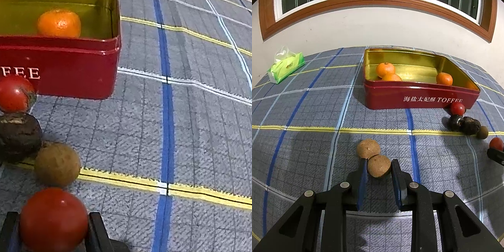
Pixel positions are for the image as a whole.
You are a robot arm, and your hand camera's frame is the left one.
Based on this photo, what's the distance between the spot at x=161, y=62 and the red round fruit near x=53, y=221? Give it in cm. 20 cm
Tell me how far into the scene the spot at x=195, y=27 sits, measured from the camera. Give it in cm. 33 cm
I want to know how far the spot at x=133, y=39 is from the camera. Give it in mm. 273 mm
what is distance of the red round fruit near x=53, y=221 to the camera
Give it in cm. 10 cm
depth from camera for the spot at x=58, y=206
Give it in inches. 4 in
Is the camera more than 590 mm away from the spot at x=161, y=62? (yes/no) No
